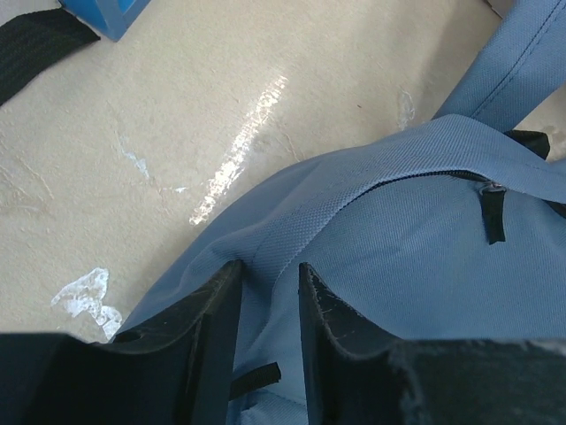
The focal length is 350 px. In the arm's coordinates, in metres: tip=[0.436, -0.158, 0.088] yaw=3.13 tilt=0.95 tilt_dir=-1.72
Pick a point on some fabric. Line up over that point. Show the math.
Fabric: pixel (409, 236)
Going straight down, the gripper lands at: (269, 272)
Error right in the image ≈ 0.087 m
Error up in the image ≈ 0.017 m
Image right, in the arm's axes = (cos(yaw), sin(yaw)) = (cos(3.13), sin(3.13)) = (-1.000, 0.012)
Image up, in the arm's axes = (-sin(yaw), cos(yaw)) = (-0.012, -1.000)
Move = error right * image right + error up * image up = 0.087 * (-1.000, 0.012) + 0.017 * (-0.012, -1.000) = (-0.087, -0.016) m
Goal = tip + move = (0.436, -0.158) + (-0.087, -0.016) = (0.349, -0.174) m
Distance to move = sqrt((-0.087)^2 + (-0.016)^2) = 0.088 m
Lined up before the move (within 0.02 m)? 0.088 >= 0.02, so no
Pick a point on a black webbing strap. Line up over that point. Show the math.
Black webbing strap: pixel (36, 39)
Going straight down, the gripper lands at: (269, 272)
Error right in the image ≈ -0.123 m
Error up in the image ≈ 0.126 m
Image right, in the arm's axes = (cos(yaw), sin(yaw)) = (cos(3.13), sin(3.13)) = (-1.000, 0.012)
Image up, in the arm's axes = (-sin(yaw), cos(yaw)) = (-0.012, -1.000)
Move = error right * image right + error up * image up = -0.123 * (-1.000, 0.012) + 0.126 * (-0.012, -1.000) = (0.121, -0.127) m
Goal = tip + move = (0.436, -0.158) + (0.121, -0.127) = (0.557, -0.285) m
Distance to move = sqrt(0.121^2 + (-0.127)^2) = 0.175 m
Lined up before the move (within 0.02 m)? 0.175 >= 0.02, so no
